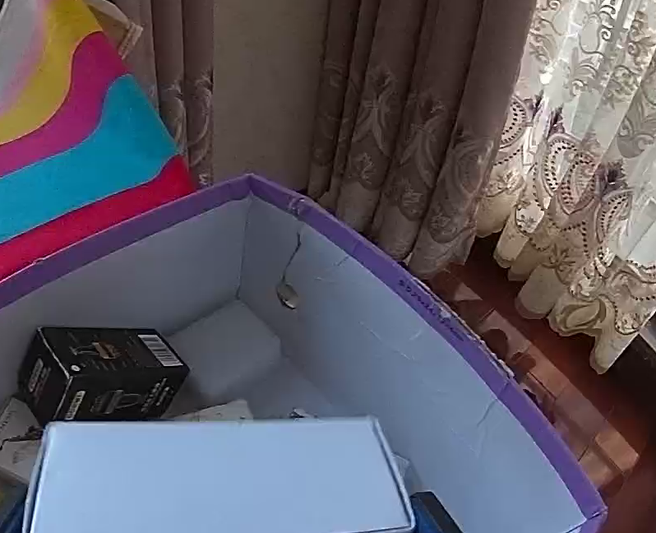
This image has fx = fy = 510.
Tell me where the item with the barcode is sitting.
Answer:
It is inside the large open box with the purple rim, behind the pale closed box.
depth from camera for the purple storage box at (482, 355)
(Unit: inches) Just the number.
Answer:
8.4
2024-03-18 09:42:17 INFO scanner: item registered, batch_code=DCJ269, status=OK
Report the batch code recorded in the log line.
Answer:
The batch code is DCJ269.
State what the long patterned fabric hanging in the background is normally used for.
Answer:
Curtains like these are normally used to cover a window, blocking light and giving privacy.
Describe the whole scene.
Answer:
A large open box with pale inner walls and a purple rim holds several smaller boxes, including a black one and a pale one. Behind it hang brown patterned curtains and sheer embroidered ones above a reddish-brown floor. A brightly coloured striped item is at the upper left.
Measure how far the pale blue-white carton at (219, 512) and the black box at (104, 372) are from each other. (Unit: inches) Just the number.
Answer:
6.1
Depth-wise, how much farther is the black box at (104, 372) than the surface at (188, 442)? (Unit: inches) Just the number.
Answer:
4.7
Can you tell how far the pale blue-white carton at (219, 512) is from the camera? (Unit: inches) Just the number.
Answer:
3.5
